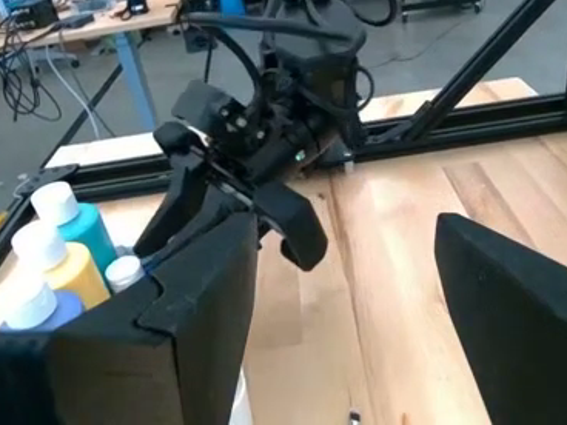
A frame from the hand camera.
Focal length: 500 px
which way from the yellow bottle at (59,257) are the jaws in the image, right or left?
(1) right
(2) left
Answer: (1)
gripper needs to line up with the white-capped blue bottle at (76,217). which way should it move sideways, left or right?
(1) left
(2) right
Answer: (1)
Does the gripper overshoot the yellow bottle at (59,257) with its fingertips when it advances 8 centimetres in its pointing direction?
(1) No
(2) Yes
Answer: (1)
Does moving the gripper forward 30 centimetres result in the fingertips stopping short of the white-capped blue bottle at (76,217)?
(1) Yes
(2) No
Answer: (2)
